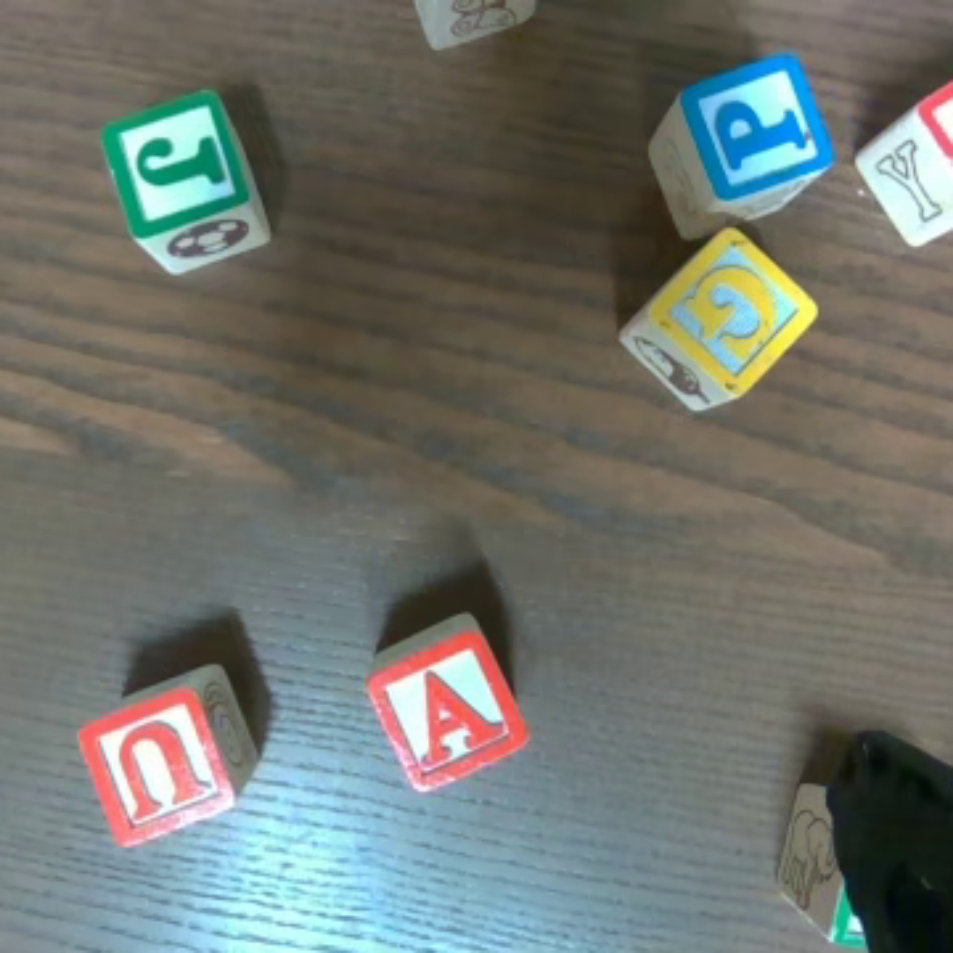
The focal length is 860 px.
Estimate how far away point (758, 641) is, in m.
0.227
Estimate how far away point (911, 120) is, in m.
0.203
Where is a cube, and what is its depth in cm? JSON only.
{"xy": [440, 716], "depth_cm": 19.8}
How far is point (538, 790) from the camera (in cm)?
22.7
